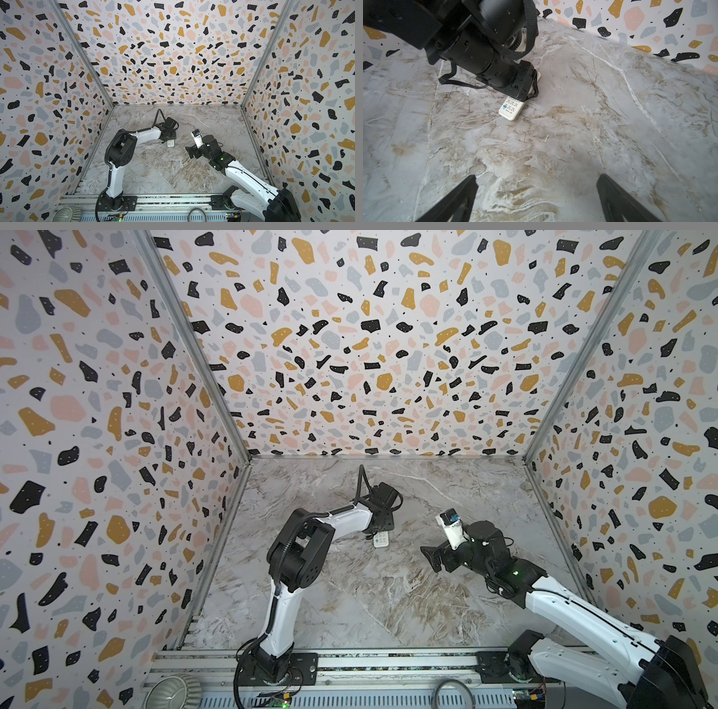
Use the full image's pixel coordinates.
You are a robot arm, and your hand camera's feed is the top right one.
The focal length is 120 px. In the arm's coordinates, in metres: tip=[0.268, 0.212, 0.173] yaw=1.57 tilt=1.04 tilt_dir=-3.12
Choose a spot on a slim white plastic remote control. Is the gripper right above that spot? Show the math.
Slim white plastic remote control: pixel (511, 109)
Going straight down, the gripper lands at: (541, 189)
Gap right in the image ≈ -0.062 m
Gap up in the image ≈ 0.143 m
Image right, in the arm's axes = (cos(yaw), sin(yaw)) = (cos(1.57), sin(1.57)) = (0.001, 1.000)
Image up, in the arm's axes = (-sin(yaw), cos(yaw)) = (-1.000, 0.001)
Move = gap right × image right + gap up × image up = -0.062 × (0.001, 1.000) + 0.143 × (-1.000, 0.001) = (-0.143, -0.062) m
New position = tip + move = (0.268, 0.212) + (-0.143, -0.062) = (0.125, 0.150) m
Distance to move = √((-0.143)² + (-0.062)²) = 0.156 m
Lined up (within 0.02 m)? 0.156 ≥ 0.02, so no
